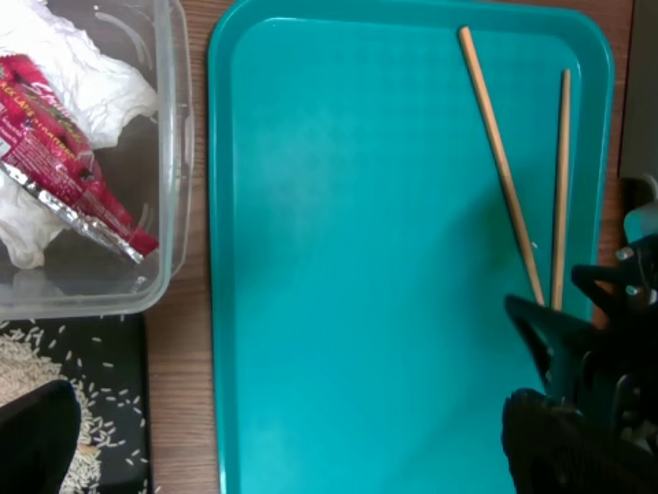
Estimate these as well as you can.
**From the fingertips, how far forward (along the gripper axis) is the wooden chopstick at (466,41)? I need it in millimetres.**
284 mm

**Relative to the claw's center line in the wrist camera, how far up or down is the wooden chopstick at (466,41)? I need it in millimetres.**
up: 65 mm

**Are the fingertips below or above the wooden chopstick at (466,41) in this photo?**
below

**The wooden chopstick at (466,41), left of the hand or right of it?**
right

